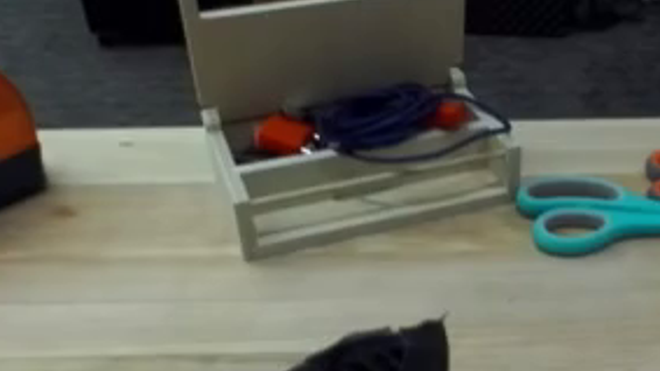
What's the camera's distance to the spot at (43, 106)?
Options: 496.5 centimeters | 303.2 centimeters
303.2 centimeters
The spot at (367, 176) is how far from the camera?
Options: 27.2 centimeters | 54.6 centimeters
54.6 centimeters
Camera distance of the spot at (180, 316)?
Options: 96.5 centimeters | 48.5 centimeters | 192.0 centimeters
48.5 centimeters
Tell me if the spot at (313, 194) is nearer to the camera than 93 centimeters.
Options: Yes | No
Yes
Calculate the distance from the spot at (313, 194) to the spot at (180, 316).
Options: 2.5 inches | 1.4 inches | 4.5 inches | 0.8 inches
4.5 inches
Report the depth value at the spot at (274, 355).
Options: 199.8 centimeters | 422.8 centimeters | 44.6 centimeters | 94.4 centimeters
44.6 centimeters
